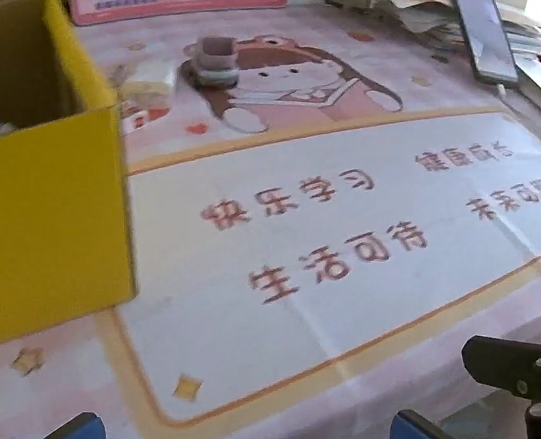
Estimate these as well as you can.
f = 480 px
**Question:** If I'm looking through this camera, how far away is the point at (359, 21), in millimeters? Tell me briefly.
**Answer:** The point at (359, 21) sits 703 mm from the camera.

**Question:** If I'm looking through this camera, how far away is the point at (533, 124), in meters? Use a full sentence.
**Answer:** Along the camera's viewing axis, the point at (533, 124) is 0.532 m out.

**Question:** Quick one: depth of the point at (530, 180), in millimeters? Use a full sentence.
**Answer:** The point at (530, 180) appears at a camera distance of 427 mm.

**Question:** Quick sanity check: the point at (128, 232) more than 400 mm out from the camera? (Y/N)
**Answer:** N.

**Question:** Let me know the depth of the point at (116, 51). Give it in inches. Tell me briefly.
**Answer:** The point at (116, 51) is at a depth of 20.1 in.

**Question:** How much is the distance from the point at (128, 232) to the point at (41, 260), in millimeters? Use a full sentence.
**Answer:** The segment joining the point at (128, 232) and the point at (41, 260) has a length of 44 mm.

